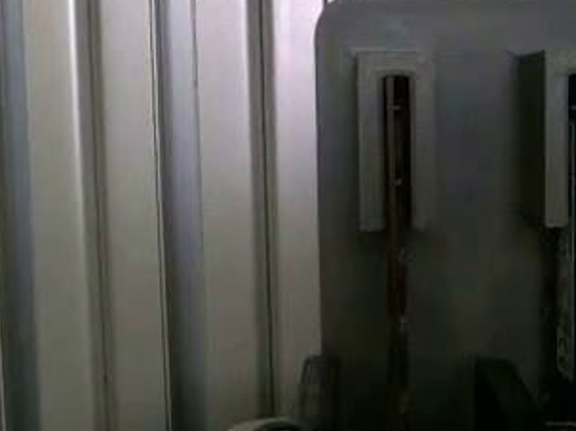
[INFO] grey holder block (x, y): <472, 46>
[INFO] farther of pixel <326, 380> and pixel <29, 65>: Pixel <29, 65>.
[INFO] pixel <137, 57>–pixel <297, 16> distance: 3.8 centimeters.
